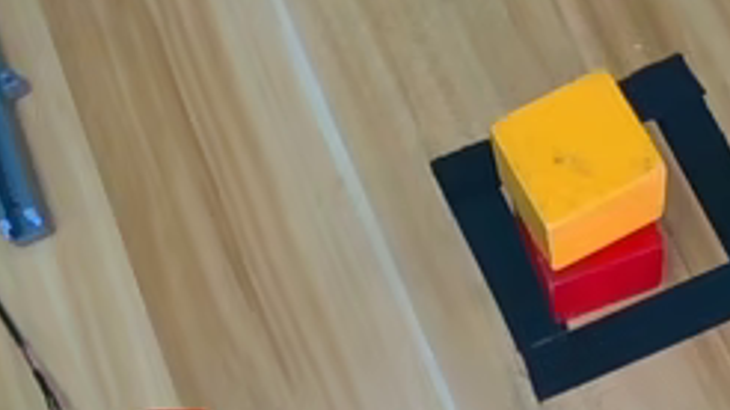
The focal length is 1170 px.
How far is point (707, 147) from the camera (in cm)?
42.8
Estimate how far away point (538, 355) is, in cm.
41.4
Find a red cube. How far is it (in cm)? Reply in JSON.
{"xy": [630, 268], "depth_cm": 39.0}
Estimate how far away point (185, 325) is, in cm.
43.1
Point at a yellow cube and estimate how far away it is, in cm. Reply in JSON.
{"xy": [583, 167], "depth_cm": 34.2}
